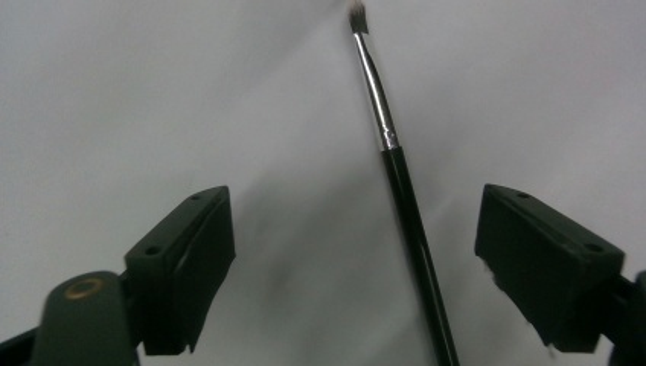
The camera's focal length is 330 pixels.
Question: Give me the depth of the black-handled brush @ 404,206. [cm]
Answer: I'd estimate 11.9 cm.

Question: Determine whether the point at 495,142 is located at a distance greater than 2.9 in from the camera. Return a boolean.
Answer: true

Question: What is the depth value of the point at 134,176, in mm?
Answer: I'd say 117 mm.

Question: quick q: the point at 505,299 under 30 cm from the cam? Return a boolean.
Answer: true

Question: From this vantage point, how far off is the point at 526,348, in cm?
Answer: About 12.6 cm.

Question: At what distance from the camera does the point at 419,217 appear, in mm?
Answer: 120 mm or so.

